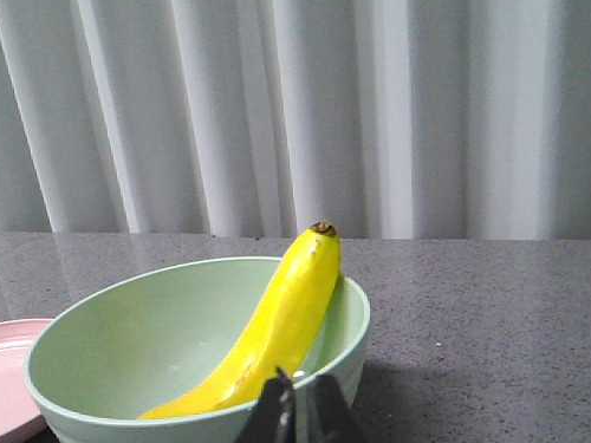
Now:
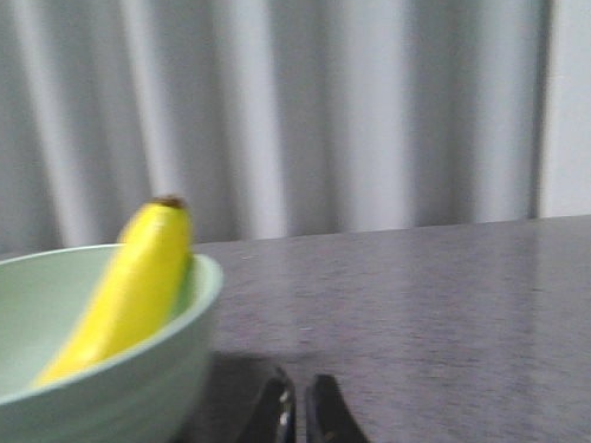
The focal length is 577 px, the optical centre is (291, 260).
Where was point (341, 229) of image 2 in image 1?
[474, 234]
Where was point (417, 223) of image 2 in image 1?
[557, 234]
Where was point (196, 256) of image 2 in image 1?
[347, 280]
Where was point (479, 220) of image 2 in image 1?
out of view
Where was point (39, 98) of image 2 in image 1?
[194, 94]
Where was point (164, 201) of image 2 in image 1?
[325, 228]
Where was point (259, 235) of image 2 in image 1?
[390, 234]
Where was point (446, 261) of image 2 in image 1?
[587, 282]
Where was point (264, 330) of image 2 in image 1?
[397, 340]
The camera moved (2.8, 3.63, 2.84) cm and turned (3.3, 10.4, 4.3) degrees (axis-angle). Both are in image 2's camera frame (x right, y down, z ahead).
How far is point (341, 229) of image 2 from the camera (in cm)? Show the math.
Same point in image 1: (474, 234)
Lens distortion: small
Without the rotation = (474, 234) rotated by (-3.3, -10.4, -4.3) degrees = (363, 258)
Shift in y = 258 − 229 = 29 px
Pixels from centre = 258 − 260 = -2 px
Depth = (focal length × move down − pixels from centre × move ahead) ÷ shift = (577 × 3.63 − (-2) × 2.84) ÷ 29 = (2094.51 − (-5.68)) ÷ 29 = 2100.19 ÷ 29 = 72.4 cm
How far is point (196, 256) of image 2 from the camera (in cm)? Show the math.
Same point in image 1: (347, 280)
Lens distortion: small
Without the rotation = (347, 280) rotated by (-3.3, -10.4, -4.3) degrees = (245, 313)
Shift in y = 313 − 256 = 57 px
Pixels from centre = 313 − 260 = 53 px
Depth = (focal length × move down − pixels from centre × move ahead) ÷ shift = (577 × 3.63 − 53 × 2.84) ÷ 57 = (2094.51 − 150.52) ÷ 57 = 1943.99 ÷ 57 = 34.1 cm
